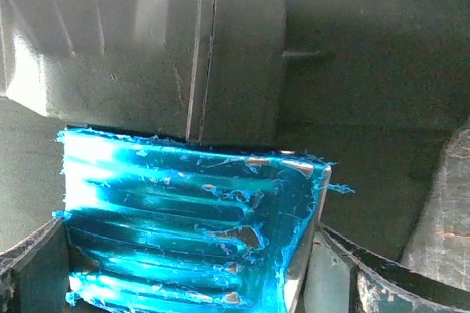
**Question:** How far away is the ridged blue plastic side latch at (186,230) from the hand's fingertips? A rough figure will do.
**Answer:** approx. 1 in

